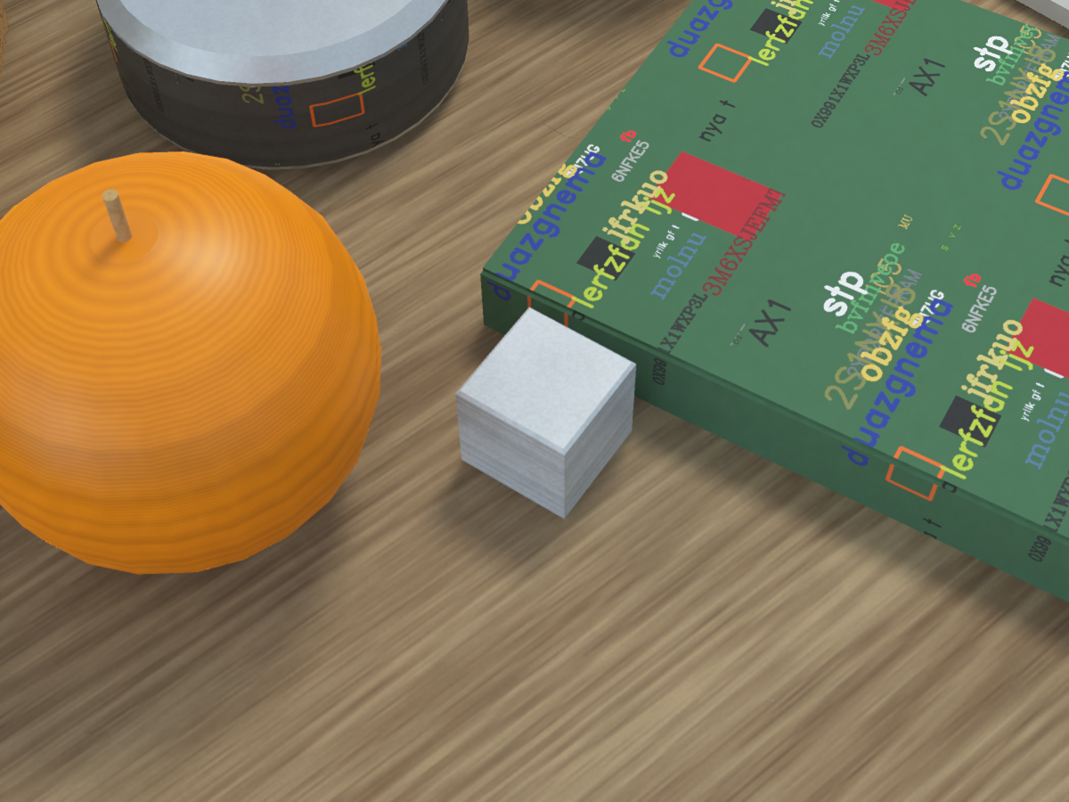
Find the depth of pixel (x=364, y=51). Close to 342 mm.
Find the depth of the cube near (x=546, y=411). Close to 297 mm.
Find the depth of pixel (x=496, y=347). Close to 306 mm.
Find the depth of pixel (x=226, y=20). Close to 344 mm.
